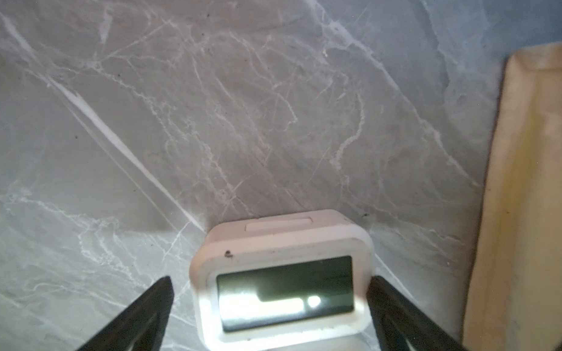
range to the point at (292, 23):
11 cm.
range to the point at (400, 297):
8 cm.
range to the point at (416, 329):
7 cm.
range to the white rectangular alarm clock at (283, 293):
10 cm.
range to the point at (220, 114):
11 cm.
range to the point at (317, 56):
11 cm.
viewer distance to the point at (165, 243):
12 cm.
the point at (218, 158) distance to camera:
12 cm.
